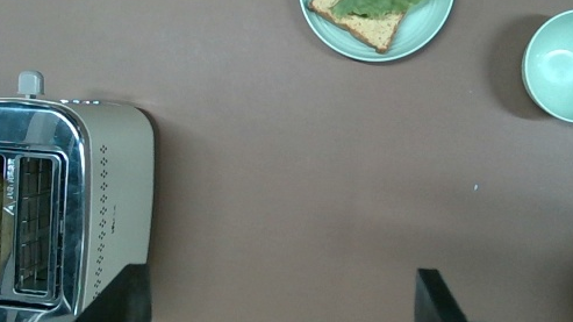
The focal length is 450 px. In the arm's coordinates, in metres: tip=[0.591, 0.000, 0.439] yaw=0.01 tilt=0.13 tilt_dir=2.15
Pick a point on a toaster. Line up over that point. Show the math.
Toaster: pixel (73, 158)
Where the gripper would land: (328, 175)
Gap right in the picture ≈ -0.248 m
Gap up in the picture ≈ 0.036 m
Picture right, in the arm's axes = (cos(yaw), sin(yaw)) = (cos(0.01), sin(0.01)) = (1.000, 0.010)
Picture up, in the arm's axes = (-sin(yaw), cos(yaw)) = (-0.010, 1.000)
Move = gap right × picture right + gap up × picture up = -0.248 × (1.000, 0.010) + 0.036 × (-0.010, 1.000) = (-0.248, 0.034) m
Goal = tip + move = (0.591, 0.000) + (-0.248, 0.034) = (0.343, 0.034) m
Distance to move = √((-0.248)² + 0.034²) = 0.250 m
Lined up before the move (within 0.02 m)? 0.250 ≥ 0.02, so no
